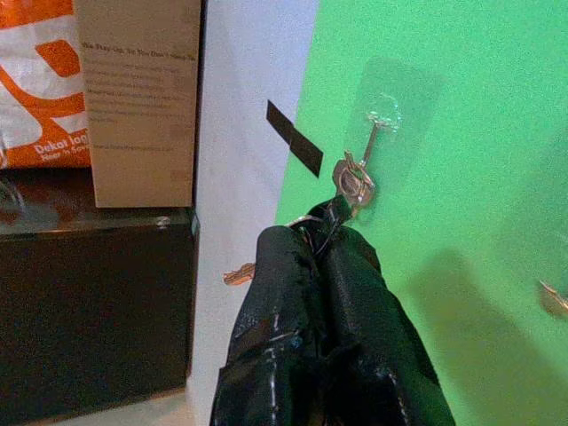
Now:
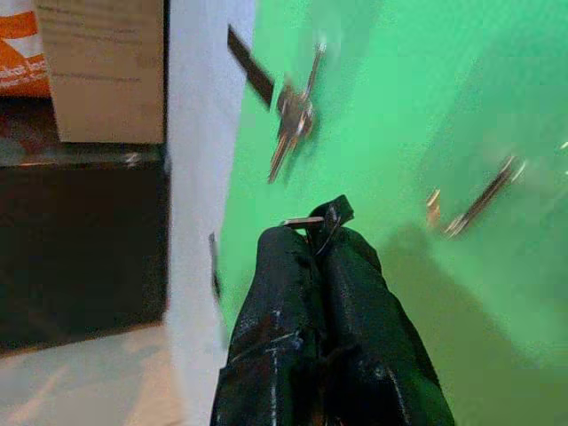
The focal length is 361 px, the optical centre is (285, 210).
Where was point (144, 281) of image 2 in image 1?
[166, 346]
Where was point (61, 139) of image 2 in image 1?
[97, 205]
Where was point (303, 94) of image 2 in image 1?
[360, 164]
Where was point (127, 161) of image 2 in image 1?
[158, 224]
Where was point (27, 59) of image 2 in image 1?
[69, 134]
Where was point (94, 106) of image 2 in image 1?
[129, 174]
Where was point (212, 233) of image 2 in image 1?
hidden
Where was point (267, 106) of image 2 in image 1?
[315, 174]
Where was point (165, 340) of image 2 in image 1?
[187, 409]
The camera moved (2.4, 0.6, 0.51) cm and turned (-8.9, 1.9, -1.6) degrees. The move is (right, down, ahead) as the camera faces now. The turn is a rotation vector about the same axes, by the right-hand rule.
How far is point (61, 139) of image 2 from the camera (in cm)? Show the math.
Match in image 1: (97, 205)
Lens distortion: small
Corrected for the turn = (97, 205) rotated by (8.9, -1.9, 1.6) degrees = (79, 142)
Disparity in x = 79 - 61 = 18 px
Pixels from centre = 79 - 285 = -206 px
Depth = (focal length * move right - pixels from centre * move ahead) / disparity = (361 * 2.4 - (-206) * 0.51) / 18 = (866.4 - (-105.06)) / 18 = 971.46 / 18 = 54.0 cm
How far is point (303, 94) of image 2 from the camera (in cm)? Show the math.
Match in image 1: (360, 164)
Lens distortion: small
Corrected for the turn = (360, 164) rotated by (8.9, -1.9, 1.6) degrees = (352, 108)
Disparity in x = 352 - 303 = 49 px
Pixels from centre = 352 - 285 = 67 px
Depth = (focal length * move right - pixels from centre * move ahead) / disparity = (361 * 2.4 - 67 * 0.51) / 49 = (866.4 - 34.17) / 49 = 832.23 / 49 = 17.0 cm
